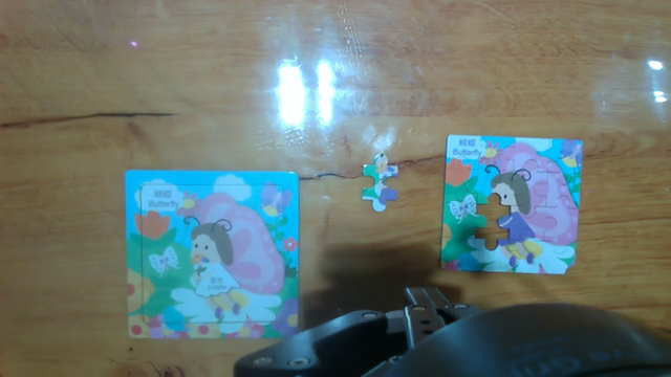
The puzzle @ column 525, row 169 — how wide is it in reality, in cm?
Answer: 12.1 centimeters.
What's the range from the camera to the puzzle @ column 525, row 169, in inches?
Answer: 16.6 inches.
